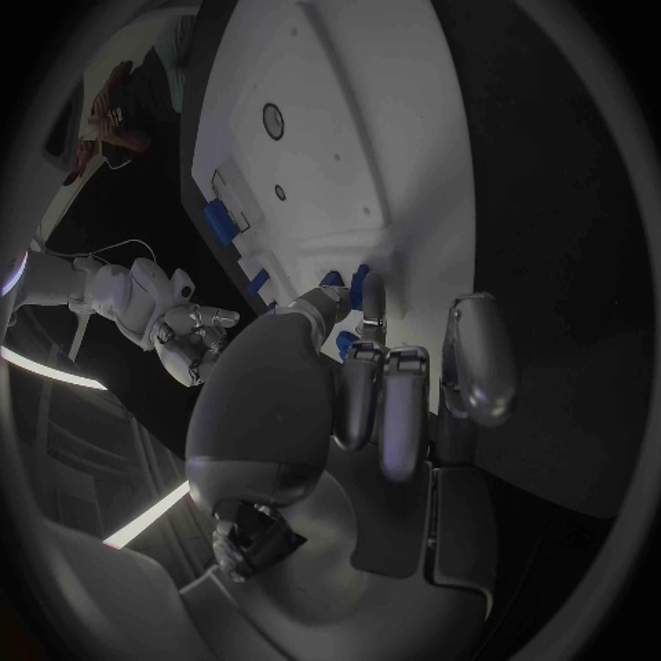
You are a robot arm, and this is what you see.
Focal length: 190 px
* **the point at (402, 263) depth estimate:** 12.3 centimetres
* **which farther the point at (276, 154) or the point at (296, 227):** the point at (296, 227)
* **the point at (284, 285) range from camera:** 26.6 centimetres
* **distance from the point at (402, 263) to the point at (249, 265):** 27.1 centimetres
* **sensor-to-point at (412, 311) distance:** 14.7 centimetres
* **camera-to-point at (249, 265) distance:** 30.2 centimetres
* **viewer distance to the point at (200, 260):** 62.3 centimetres
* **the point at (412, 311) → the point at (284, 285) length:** 18.6 centimetres
